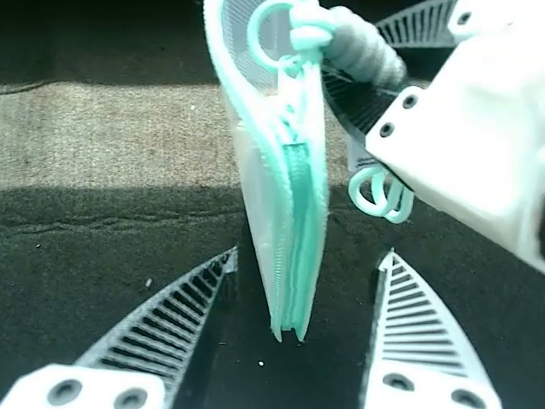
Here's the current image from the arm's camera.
Q1. Compute the depth of the spot at <481, 388> in camera coordinates. In centimeters, please. Number only.
A1. 7.4

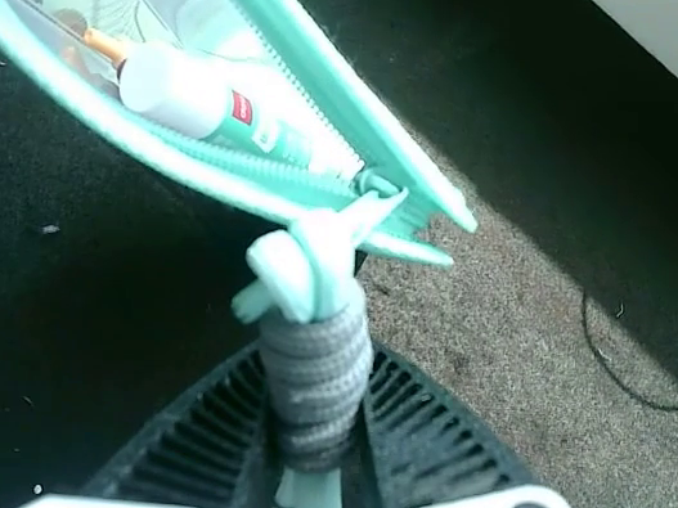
Q2. Compute the depth of the spot at <411, 25> in camera coordinates. In centimeters, please. Number only.
A2. 35.0

